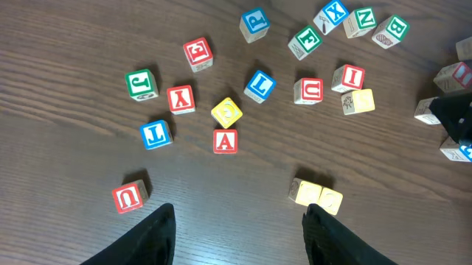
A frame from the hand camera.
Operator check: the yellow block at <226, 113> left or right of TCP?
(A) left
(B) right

A

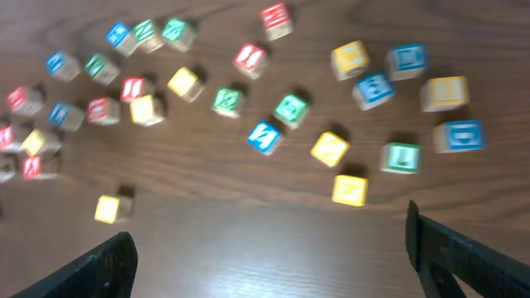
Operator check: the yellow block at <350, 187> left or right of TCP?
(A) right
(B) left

A

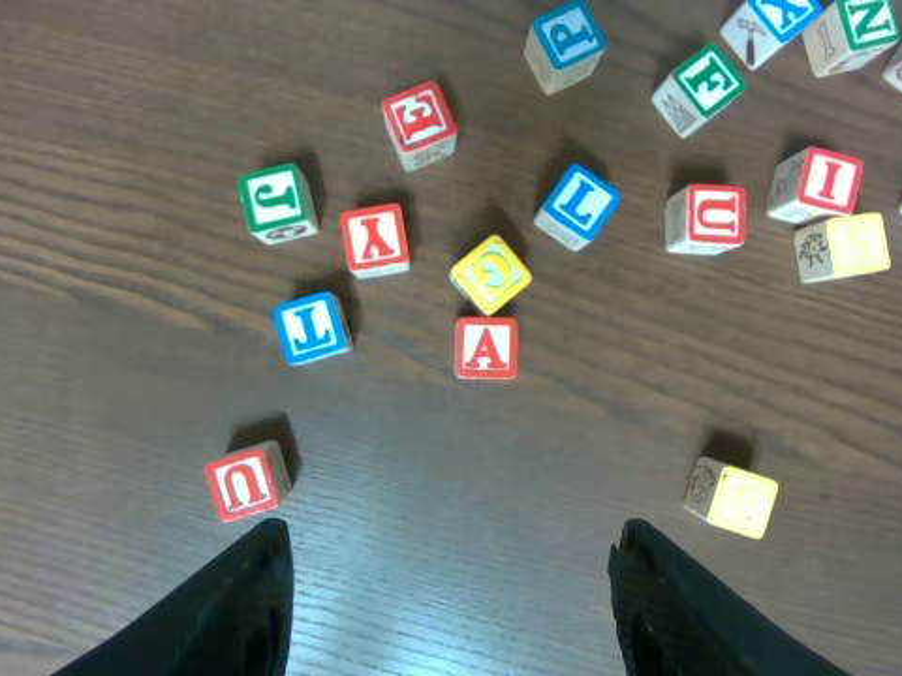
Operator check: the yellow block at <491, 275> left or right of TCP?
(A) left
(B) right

B

